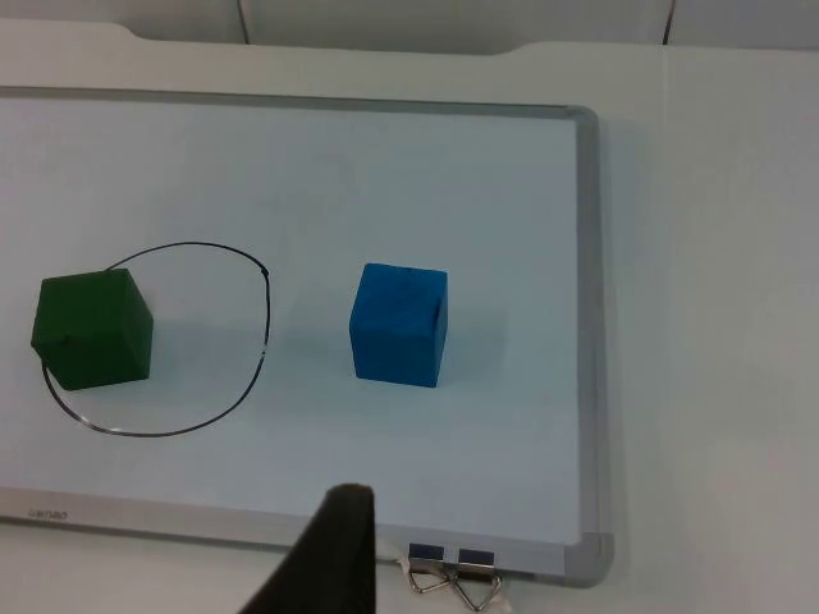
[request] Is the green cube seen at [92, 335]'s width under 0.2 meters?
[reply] yes
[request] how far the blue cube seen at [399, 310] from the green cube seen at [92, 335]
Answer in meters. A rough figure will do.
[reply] 0.17 meters
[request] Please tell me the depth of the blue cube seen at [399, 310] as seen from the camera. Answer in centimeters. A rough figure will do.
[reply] 43 centimeters
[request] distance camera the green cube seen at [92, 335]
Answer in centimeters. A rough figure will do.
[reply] 44 centimeters
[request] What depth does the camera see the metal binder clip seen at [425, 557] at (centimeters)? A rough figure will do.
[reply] 39 centimeters
